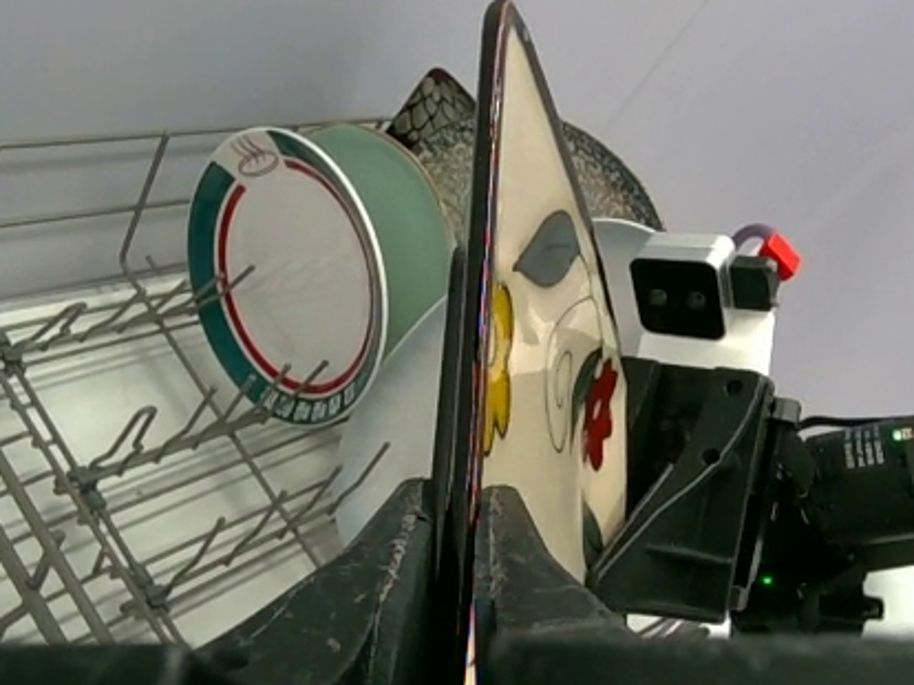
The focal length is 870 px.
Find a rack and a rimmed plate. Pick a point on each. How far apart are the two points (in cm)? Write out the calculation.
Rack: pixel (45, 467), depth ≈ 53.7 cm
Rimmed plate: pixel (279, 224), depth ≈ 58.4 cm
Difference across the image ≈ 21.0 cm
Depth difference = 58.4 − 53.7 = 4.7 cm
Distance = √(difference across the image² + depth difference²) = √(21.0² + 4.7²) = 21.5 cm
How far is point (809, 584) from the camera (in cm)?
42.2
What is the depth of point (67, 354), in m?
0.594
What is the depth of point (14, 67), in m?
0.465
